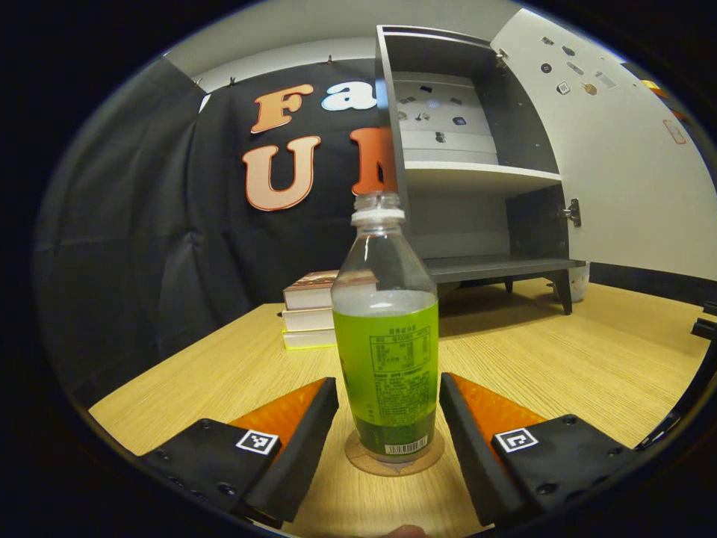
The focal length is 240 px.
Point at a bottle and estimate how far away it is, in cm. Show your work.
Pixel: (382, 288)
Opposite edges: (335, 332), (437, 322)
Size in the image = √((437 − 335)² + (332 − 322)²) = 102 px
True size ≈ 5.2 cm
Depth = focal length × true size / size in the image = 240 × 5.2 / 102 = 12.2 cm
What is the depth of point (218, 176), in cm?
71.0
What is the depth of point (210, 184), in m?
0.701
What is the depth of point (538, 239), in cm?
49.2
